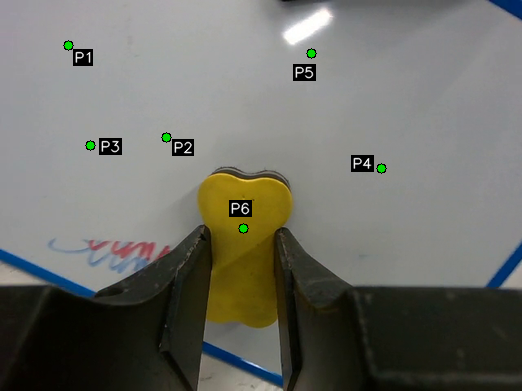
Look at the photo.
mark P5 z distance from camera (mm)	135
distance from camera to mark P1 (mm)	138
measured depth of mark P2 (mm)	148
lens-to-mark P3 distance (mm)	150
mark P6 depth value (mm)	135
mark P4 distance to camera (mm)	148
